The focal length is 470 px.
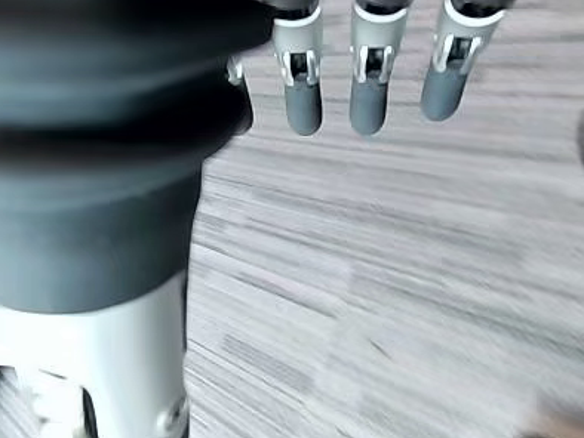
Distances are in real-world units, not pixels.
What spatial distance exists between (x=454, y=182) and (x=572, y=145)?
0.153 m

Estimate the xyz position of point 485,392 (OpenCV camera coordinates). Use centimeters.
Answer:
(24.6, 22.2, 60.0)

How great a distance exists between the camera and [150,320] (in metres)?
0.064

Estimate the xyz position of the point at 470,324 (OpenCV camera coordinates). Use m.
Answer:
(0.240, 0.142, 0.631)

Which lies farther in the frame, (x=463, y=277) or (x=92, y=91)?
(x=463, y=277)

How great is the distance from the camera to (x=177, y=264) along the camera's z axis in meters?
0.066

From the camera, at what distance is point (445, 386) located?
2.053 feet

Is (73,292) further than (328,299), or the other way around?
(328,299)

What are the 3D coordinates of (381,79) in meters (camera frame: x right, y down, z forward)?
(0.033, -0.051, 0.172)

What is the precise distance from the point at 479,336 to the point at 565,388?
0.352ft

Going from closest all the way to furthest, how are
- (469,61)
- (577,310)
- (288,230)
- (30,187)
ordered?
1. (30,187)
2. (469,61)
3. (577,310)
4. (288,230)

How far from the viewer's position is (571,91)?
645 millimetres

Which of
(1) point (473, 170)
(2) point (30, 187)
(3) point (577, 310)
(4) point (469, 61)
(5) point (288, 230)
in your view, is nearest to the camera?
(2) point (30, 187)

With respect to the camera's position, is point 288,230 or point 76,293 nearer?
point 76,293

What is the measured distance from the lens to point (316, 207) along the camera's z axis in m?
0.821

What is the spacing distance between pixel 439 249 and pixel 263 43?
65.6cm

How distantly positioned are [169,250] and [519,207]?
66.3cm

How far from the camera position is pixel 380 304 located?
0.707 metres

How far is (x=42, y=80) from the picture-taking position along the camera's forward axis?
0.146 ft

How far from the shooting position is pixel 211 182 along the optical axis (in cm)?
98.4

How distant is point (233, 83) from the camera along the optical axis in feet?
0.222

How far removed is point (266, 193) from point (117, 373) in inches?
32.78

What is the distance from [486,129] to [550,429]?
404mm
